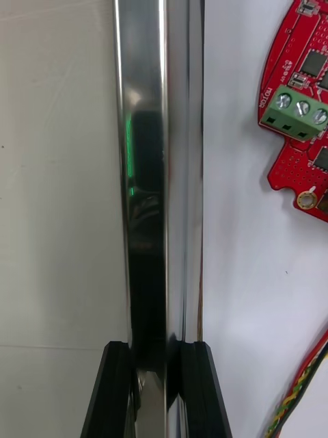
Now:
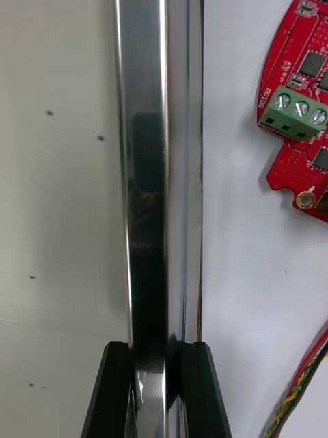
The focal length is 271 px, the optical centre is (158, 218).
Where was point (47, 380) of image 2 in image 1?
out of view
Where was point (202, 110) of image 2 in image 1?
moved
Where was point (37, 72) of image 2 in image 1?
out of view
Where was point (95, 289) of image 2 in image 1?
out of view
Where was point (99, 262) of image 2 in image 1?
out of view
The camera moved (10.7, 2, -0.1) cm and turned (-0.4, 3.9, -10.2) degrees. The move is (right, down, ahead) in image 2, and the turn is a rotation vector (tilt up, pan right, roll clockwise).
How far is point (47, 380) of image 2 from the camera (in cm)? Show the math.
Match in image 1: out of view, so can't triangulate
Estimated depth ≈ 12.7 cm
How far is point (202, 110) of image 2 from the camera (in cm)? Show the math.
Match in image 1: it moved, so can't triangulate
Estimated depth ≈ 8.8 cm
